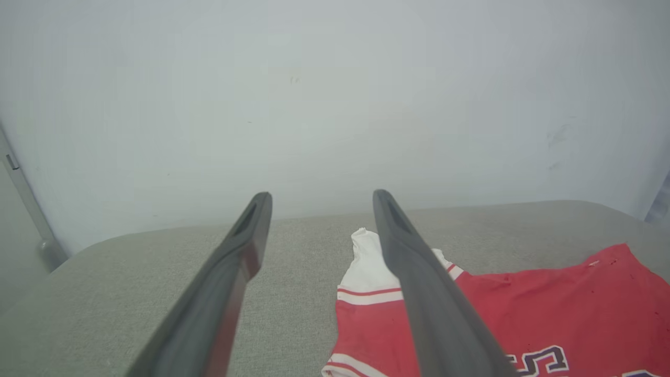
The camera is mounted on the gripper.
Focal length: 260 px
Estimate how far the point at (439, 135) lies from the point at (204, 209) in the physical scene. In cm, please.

63.8

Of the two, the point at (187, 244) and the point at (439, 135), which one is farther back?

point at (439, 135)

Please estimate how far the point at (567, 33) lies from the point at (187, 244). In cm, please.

96.2

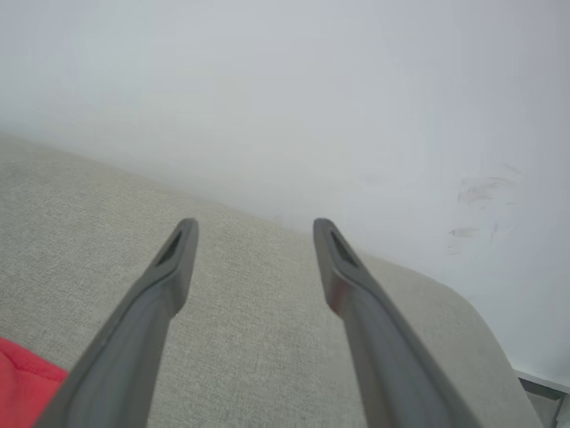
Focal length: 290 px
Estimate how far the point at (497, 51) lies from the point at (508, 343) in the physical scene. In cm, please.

66.3

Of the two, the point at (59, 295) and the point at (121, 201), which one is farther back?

point at (121, 201)

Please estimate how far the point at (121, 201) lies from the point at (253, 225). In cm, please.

18.9

